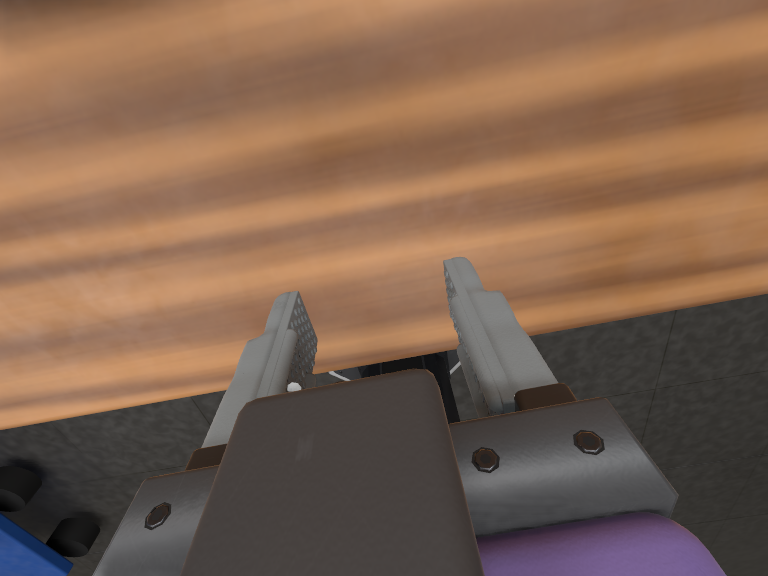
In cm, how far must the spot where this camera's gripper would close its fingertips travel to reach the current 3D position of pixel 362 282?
10.4

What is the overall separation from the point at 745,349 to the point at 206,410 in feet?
6.851

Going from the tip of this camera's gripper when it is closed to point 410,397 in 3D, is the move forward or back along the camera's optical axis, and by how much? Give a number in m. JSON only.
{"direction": "back", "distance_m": 0.108}

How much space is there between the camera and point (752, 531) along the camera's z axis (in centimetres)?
212.2

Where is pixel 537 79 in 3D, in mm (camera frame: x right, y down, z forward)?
(84, -114, 198)

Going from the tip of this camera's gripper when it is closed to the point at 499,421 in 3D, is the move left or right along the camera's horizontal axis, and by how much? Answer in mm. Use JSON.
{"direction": "right", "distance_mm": 25}

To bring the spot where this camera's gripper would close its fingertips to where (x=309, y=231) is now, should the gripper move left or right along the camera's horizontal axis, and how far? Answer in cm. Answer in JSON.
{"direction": "left", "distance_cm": 4.6}

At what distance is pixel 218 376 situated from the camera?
30.3cm

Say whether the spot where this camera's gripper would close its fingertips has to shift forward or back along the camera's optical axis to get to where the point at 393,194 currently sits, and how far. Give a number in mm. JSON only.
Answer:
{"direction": "forward", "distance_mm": 70}

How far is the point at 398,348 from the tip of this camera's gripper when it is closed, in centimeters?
14.3

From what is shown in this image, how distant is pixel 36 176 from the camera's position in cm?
21.6

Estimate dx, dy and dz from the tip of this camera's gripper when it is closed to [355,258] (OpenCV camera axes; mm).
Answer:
(-17, -27, 93)

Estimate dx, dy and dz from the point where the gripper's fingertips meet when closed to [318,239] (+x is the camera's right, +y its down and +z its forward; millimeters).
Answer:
(-41, -39, 84)

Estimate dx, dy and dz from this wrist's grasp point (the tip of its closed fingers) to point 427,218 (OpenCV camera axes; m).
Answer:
(0.032, -0.052, 0.079)

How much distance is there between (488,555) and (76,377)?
0.366 meters

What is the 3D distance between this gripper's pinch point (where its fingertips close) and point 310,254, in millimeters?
106

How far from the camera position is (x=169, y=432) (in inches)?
59.09

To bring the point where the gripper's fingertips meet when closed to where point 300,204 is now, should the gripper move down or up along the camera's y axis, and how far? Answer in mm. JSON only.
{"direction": "up", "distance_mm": 59}

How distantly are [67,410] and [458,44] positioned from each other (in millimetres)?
414

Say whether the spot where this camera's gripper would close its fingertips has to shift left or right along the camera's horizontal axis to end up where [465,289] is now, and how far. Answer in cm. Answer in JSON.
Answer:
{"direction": "right", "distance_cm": 3.2}
